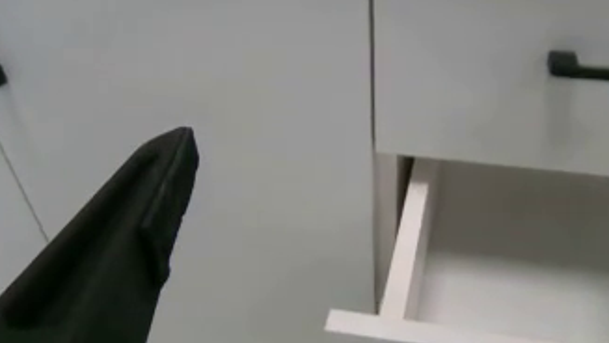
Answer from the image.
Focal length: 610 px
depth from camera for the spot at pixel (287, 51)
Measure in metres. Answer in a sentence. Answer: The camera is 0.496 meters from the spot at pixel (287, 51).
Which one is less deep in the scene, the spot at pixel (574, 217) or the spot at pixel (462, 131)? Tell me briefly. Answer: the spot at pixel (462, 131)
farther from camera: the spot at pixel (438, 17) than the spot at pixel (419, 140)? Write 1 for yes and 0 for no. Answer: 0
Can you tell me which is farther away, the spot at pixel (563, 47) or the spot at pixel (66, 176)? Answer in a sentence. Answer: The spot at pixel (66, 176) sits farther back.
